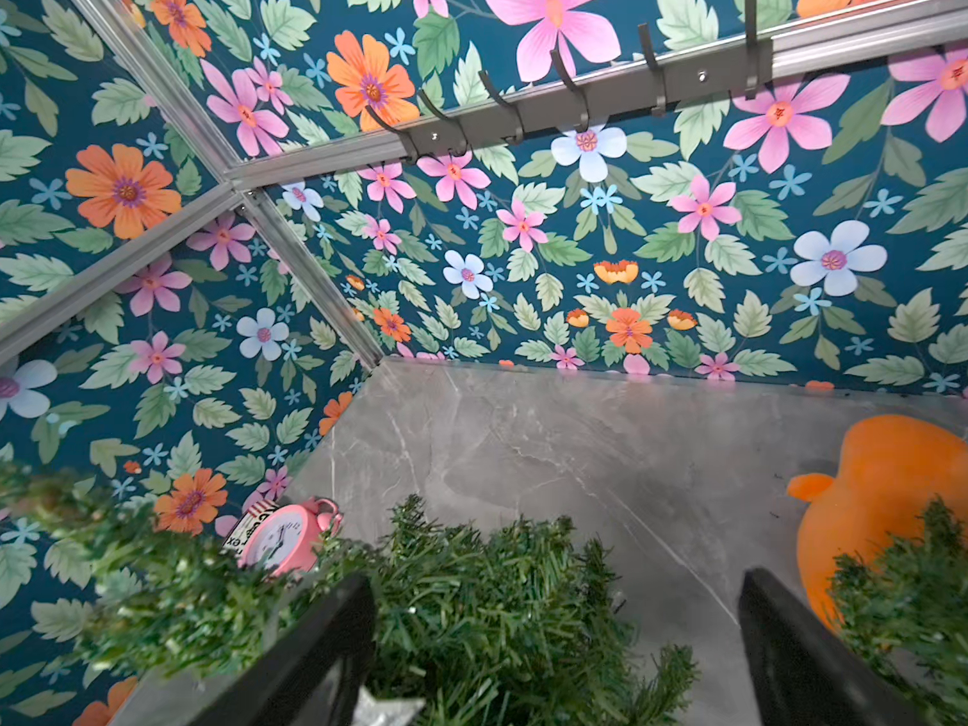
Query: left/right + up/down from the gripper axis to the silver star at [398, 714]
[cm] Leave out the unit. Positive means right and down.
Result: [-5.8, 10.6]
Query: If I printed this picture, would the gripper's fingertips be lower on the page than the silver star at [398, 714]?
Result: no
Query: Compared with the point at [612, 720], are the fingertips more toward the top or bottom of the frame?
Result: top
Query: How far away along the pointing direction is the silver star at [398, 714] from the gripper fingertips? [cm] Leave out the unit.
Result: 2.7
